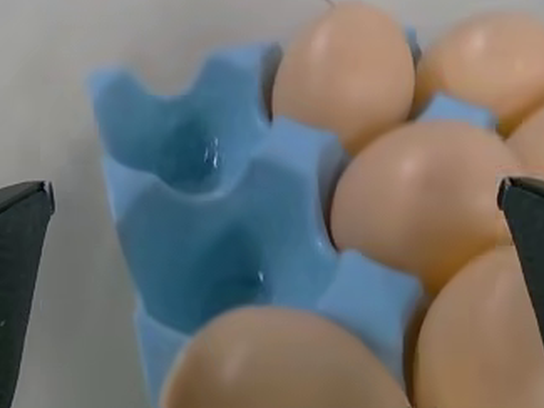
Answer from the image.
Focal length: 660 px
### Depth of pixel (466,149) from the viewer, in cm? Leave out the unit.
16.6

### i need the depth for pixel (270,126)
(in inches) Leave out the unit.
7.5

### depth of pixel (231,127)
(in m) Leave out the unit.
0.205

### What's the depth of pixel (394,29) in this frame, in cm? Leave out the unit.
20.5

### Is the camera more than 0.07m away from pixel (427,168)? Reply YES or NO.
YES.

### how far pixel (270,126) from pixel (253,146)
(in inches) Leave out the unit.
0.4

